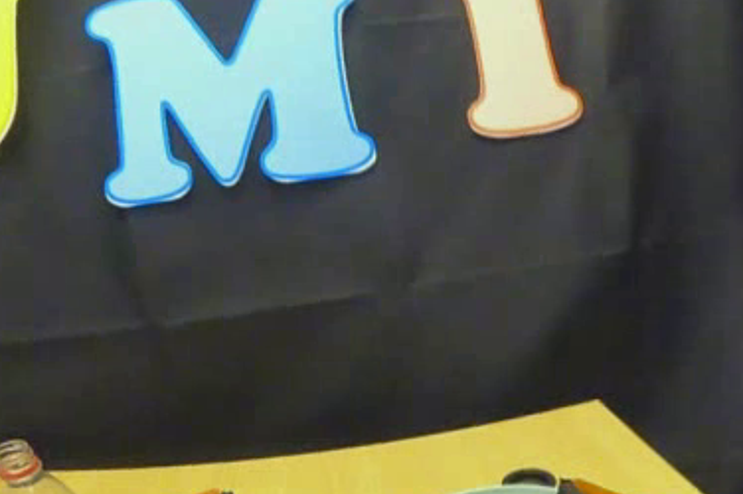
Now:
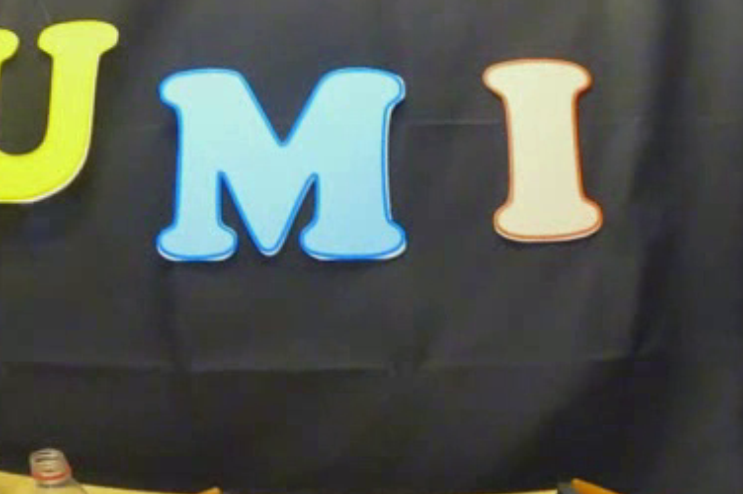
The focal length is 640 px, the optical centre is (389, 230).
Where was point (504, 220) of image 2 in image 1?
[479, 116]
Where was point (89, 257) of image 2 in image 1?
[35, 219]
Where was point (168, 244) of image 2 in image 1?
[118, 190]
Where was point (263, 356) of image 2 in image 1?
[240, 298]
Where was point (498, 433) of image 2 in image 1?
[507, 349]
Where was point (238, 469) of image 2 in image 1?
[232, 426]
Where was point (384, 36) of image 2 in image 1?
out of view
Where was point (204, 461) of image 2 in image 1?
[194, 423]
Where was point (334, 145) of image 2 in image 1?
[284, 57]
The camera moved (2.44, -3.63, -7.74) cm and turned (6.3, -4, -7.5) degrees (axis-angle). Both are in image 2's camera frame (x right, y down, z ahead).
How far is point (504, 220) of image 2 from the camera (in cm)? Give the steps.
Match in image 1: (479, 116)
Lens distortion: too large to triangulate
Estimated depth ≈ 90.2 cm
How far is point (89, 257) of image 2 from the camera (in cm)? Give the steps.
Match in image 1: (35, 219)
Lens distortion: too large to triangulate
Estimated depth ≈ 87.2 cm
